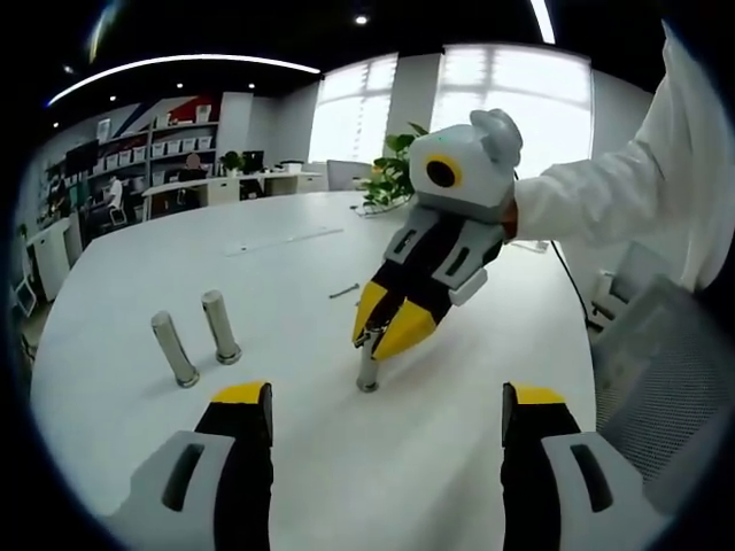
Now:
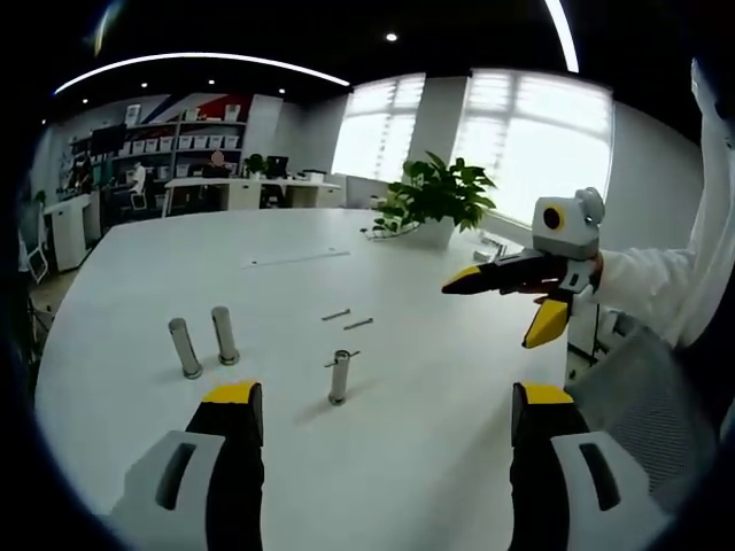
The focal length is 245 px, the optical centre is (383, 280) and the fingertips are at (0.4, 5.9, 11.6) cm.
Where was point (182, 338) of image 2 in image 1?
[169, 337]
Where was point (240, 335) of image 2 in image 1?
[238, 326]
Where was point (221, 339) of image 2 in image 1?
[216, 333]
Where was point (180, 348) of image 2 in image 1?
[169, 351]
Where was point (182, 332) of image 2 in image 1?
[167, 330]
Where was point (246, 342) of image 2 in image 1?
[246, 332]
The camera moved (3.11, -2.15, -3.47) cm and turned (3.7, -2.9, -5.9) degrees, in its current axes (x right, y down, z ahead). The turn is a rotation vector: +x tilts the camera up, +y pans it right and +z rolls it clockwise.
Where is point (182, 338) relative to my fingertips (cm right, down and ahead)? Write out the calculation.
In image 1: (169, 337)
Lens distortion: too large to triangulate
Estimated depth ≈ 16.8 cm
Right of the camera ≈ -19.2 cm
Down from the camera ≈ 5.5 cm
From the fingertips = (right, down, depth) - fingertips = (-19.2, 5.5, 16.8) - (0.4, 5.9, 11.6) = (-19.6, -0.4, 5.2) cm
Between the fingers? no
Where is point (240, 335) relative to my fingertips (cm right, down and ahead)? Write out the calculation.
In image 1: (238, 326)
Lens distortion: too large to triangulate
Estimated depth ≈ 26.7 cm
Right of the camera ≈ -18.3 cm
Down from the camera ≈ 7.1 cm
From the fingertips = (right, down, depth) - fingertips = (-18.3, 7.1, 26.7) - (0.4, 5.9, 11.6) = (-18.7, 1.2, 15.1) cm
Between the fingers? no
